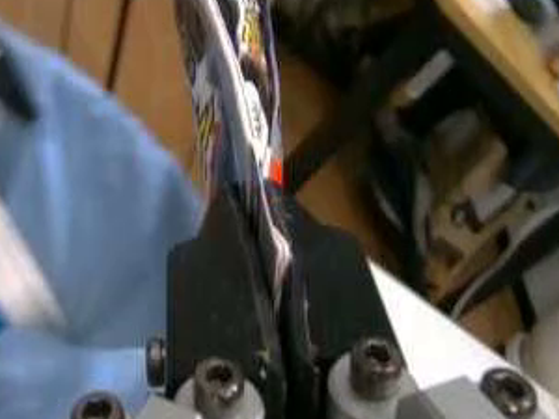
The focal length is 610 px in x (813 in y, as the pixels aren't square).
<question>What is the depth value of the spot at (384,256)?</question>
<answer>2.212 m</answer>
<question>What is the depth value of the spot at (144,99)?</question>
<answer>1.732 m</answer>
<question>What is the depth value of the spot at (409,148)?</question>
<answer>2.175 m</answer>
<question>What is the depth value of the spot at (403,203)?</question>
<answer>2.153 m</answer>
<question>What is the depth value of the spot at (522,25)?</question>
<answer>1.716 m</answer>
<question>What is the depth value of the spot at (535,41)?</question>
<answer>1.739 m</answer>
